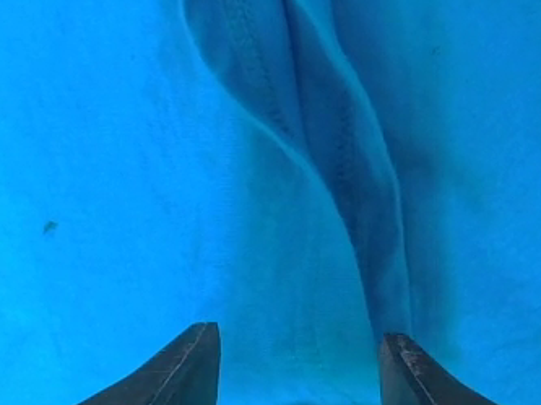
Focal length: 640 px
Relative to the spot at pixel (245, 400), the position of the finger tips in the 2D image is higher.
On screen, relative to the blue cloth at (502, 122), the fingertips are lower.
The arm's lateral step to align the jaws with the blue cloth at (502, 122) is 0.051 m to the right.
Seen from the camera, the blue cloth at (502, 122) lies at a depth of 0.157 m.
